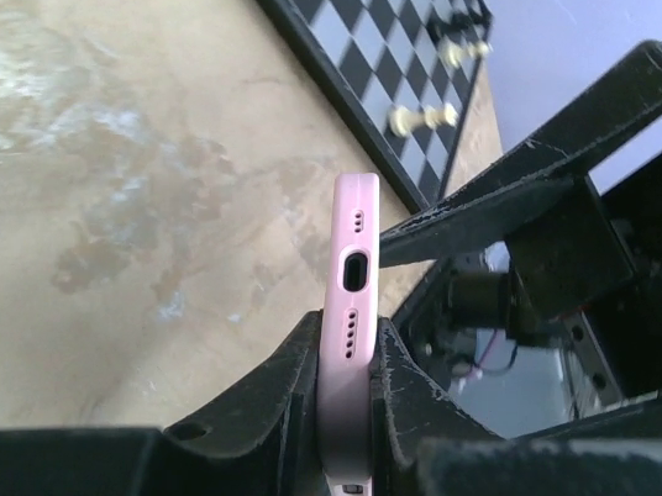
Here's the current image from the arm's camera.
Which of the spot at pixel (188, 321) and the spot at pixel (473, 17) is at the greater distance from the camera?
spot at pixel (473, 17)
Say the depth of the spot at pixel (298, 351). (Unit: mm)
113
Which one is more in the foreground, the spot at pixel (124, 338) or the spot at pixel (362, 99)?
spot at pixel (124, 338)
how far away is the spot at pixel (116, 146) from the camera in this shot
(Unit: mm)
278
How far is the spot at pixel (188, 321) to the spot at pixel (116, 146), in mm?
103
